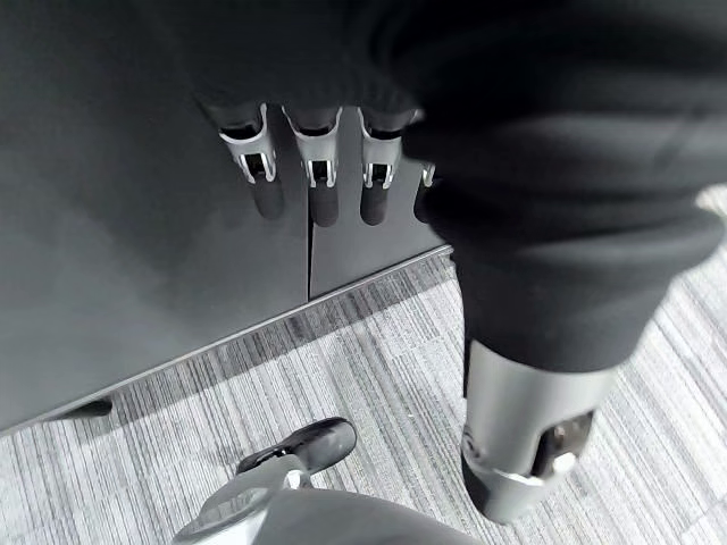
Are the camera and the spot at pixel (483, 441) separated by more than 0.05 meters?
Yes.
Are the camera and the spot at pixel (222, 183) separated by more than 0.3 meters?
No.
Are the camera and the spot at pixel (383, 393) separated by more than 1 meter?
No.
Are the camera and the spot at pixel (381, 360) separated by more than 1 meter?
No.
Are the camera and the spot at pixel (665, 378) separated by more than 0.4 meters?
Yes.
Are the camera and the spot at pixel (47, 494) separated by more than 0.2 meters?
Yes.
